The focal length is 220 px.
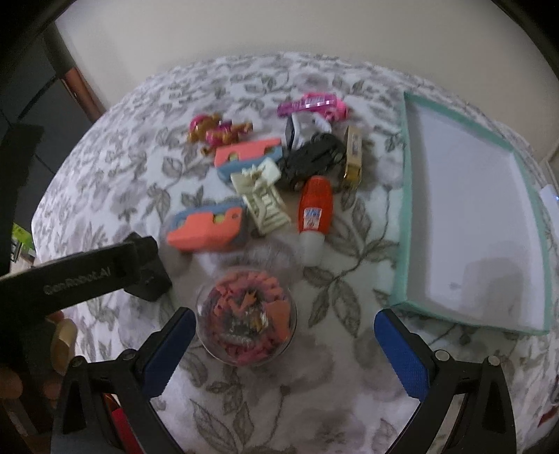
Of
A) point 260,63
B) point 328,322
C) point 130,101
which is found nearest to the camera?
point 328,322

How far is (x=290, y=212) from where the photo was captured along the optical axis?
18.8cm

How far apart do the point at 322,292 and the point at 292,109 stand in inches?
8.58

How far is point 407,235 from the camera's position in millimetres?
138

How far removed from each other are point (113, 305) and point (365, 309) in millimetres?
246

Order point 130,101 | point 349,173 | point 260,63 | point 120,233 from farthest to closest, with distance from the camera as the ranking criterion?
1. point 130,101
2. point 260,63
3. point 120,233
4. point 349,173

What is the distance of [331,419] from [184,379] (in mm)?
121

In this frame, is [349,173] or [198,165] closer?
[349,173]

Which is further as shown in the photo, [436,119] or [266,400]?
[436,119]

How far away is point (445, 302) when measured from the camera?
0.452 ft

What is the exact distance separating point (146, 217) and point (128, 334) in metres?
0.130

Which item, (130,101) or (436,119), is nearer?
(436,119)

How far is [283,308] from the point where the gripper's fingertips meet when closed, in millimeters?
2

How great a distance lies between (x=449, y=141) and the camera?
0.664ft

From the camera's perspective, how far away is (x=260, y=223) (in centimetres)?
17.0

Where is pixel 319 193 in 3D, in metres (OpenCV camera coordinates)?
(0.029, -0.043, 0.169)

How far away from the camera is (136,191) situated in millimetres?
229

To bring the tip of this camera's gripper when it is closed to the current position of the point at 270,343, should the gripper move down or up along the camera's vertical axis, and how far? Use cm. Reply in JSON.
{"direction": "down", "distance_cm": 2.5}

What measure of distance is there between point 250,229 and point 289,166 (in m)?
0.067

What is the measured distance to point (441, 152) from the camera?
196mm

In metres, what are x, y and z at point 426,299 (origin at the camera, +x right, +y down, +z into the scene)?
(0.115, 0.043, 0.142)

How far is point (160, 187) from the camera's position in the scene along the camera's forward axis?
8.78 inches

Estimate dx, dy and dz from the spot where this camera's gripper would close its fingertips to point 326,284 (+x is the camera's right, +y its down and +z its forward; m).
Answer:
(0.032, -0.008, 0.031)

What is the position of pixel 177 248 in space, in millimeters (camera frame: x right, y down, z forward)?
(-101, 2, 187)

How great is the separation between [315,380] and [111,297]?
22.0 centimetres

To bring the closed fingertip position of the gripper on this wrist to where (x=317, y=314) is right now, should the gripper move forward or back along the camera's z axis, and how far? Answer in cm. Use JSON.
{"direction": "forward", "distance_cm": 2.3}

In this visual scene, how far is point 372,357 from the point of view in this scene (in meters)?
0.134
